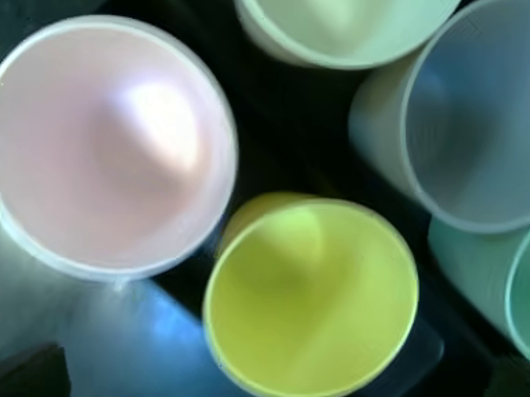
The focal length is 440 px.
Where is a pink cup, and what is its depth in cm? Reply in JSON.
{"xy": [119, 79], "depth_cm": 14.3}
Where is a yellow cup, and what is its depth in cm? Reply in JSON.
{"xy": [338, 310], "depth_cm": 19.7}
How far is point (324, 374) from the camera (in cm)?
17.6
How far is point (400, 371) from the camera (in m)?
0.267
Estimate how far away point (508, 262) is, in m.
0.179
